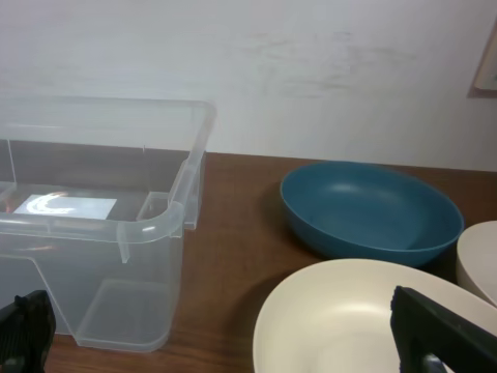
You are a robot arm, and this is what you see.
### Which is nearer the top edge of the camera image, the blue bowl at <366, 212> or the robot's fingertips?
the blue bowl at <366, 212>

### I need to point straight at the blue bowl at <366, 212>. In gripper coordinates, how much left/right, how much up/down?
right 20.3 cm / down 15.1 cm

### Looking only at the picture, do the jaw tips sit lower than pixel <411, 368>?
no

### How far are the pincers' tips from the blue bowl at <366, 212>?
around 41.4 cm

